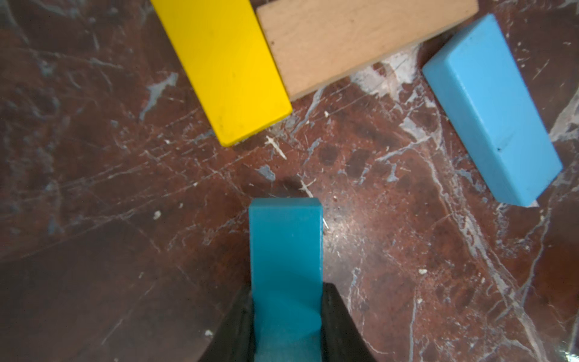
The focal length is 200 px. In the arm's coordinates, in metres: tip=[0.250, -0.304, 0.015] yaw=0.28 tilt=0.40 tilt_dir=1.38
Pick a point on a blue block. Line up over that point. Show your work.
Blue block: at (284, 220)
Going straight down, the gripper lands at: (287, 294)
Gap right in the image ~ -0.004 m
Gap up in the image ~ 0.038 m
Image right, in the arm's axes = (cos(yaw), sin(yaw)) = (cos(0.28), sin(0.28)) = (0.961, 0.276)
Image up, in the arm's axes = (-sin(yaw), cos(yaw)) = (-0.276, 0.961)
Move = gap right * image right + gap up * image up = -0.004 * (0.961, 0.276) + 0.038 * (-0.276, 0.961) = (-0.014, 0.035) m
Goal = tip + move = (0.250, -0.304) + (-0.014, 0.035) = (0.236, -0.269) m
Distance to move = sqrt((-0.014)**2 + 0.035**2) = 0.038 m
Lined up to begin with (within 0.02 m)? 0.038 >= 0.02, so no
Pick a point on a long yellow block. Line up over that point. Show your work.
Long yellow block: at (214, 30)
Going straight down, the gripper lands at: (287, 294)
Gap right in the image ~ -0.027 m
Gap up in the image ~ 0.100 m
Image right, in the arm's axes = (cos(yaw), sin(yaw)) = (cos(0.28), sin(0.28)) = (0.961, 0.276)
Image up, in the arm's axes = (-sin(yaw), cos(yaw)) = (-0.276, 0.961)
Move = gap right * image right + gap up * image up = -0.027 * (0.961, 0.276) + 0.100 * (-0.276, 0.961) = (-0.054, 0.089) m
Goal = tip + move = (0.250, -0.304) + (-0.054, 0.089) = (0.196, -0.215) m
Distance to move = sqrt((-0.054)**2 + 0.089**2) = 0.104 m
Lined up to begin with (within 0.02 m)? 0.104 >= 0.02, so no
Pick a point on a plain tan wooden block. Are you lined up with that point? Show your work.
Plain tan wooden block: at (326, 38)
Going straight down, the gripper lands at: (287, 294)
Gap right in the image ~ 0.013 m
Gap up in the image ~ 0.101 m
Image right, in the arm's axes = (cos(yaw), sin(yaw)) = (cos(0.28), sin(0.28)) = (0.961, 0.276)
Image up, in the arm's axes = (-sin(yaw), cos(yaw)) = (-0.276, 0.961)
Move = gap right * image right + gap up * image up = 0.013 * (0.961, 0.276) + 0.101 * (-0.276, 0.961) = (-0.015, 0.101) m
Goal = tip + move = (0.250, -0.304) + (-0.015, 0.101) = (0.235, -0.203) m
Distance to move = sqrt((-0.015)**2 + 0.101**2) = 0.102 m
Lined up (within 0.02 m)? 0.102 >= 0.02, so no
